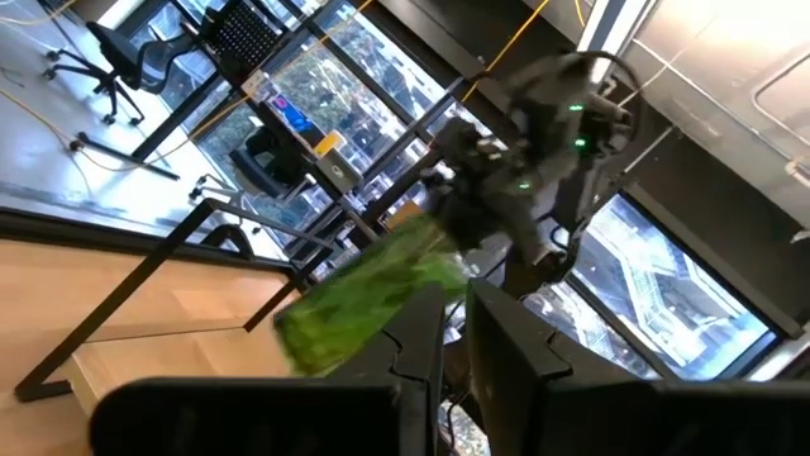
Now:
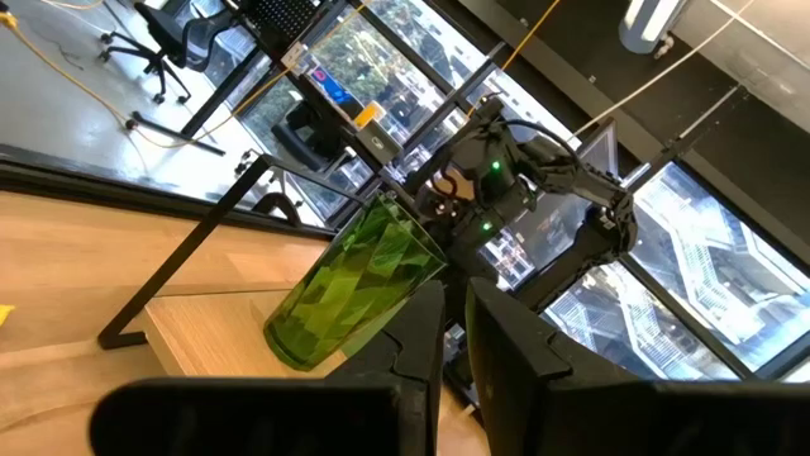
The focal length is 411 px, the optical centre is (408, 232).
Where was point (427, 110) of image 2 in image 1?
[389, 139]
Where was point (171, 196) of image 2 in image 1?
[113, 230]
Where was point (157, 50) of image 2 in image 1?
[109, 70]
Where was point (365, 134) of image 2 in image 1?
[325, 163]
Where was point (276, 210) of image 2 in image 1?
[227, 243]
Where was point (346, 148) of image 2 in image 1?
[306, 175]
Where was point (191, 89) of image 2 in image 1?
[145, 111]
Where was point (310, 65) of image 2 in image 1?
[271, 92]
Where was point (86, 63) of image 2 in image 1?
[28, 81]
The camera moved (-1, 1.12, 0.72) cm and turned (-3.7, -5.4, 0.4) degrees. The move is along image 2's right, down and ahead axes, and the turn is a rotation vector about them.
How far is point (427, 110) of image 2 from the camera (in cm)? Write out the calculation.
In image 1: (389, 139)
Lens distortion: small
With the camera's turn undone = (389, 139) rotated by (3.7, 5.4, -0.4) degrees = (427, 111)
Disparity in y = 111 - 110 = 1 px, too small to triangulate
Depth by eye ≈ 355.0 cm
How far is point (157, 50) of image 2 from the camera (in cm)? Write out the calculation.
In image 1: (109, 70)
Lens distortion: small
With the camera's turn undone = (109, 70) rotated by (3.7, 5.4, -0.4) degrees = (157, 52)
Disparity in y = 52 - 50 = 2 px, too small to triangulate
Depth by eye ≈ 332.9 cm
